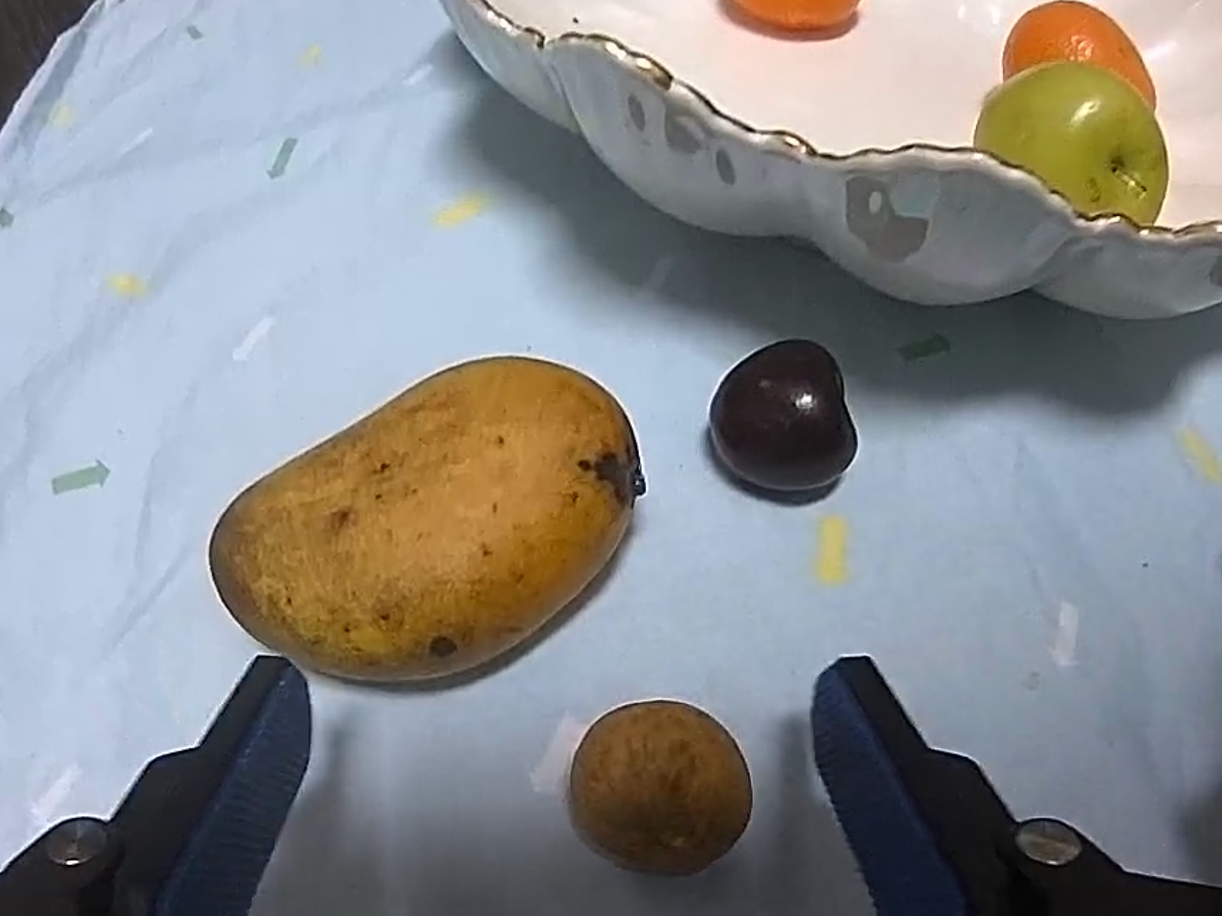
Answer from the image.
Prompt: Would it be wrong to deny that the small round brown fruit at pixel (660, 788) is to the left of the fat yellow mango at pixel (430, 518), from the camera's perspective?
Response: No.

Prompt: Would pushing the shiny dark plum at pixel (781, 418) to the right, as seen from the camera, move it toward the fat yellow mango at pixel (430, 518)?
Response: No.

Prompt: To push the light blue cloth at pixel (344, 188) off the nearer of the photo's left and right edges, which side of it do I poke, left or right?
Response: Right.

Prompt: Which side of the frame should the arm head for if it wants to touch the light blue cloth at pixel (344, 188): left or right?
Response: Left.

